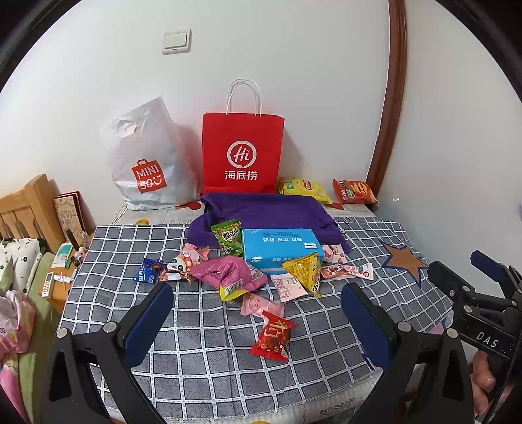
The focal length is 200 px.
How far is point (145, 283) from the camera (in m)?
0.333
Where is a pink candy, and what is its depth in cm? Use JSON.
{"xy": [261, 304], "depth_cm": 31.1}
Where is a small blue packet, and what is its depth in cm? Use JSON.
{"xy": [147, 272], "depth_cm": 33.5}
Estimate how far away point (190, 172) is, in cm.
56.4
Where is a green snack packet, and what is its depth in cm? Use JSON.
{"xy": [228, 236], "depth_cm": 38.2}
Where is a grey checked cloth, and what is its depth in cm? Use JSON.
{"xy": [195, 325], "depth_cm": 27.3}
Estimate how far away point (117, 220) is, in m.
0.493
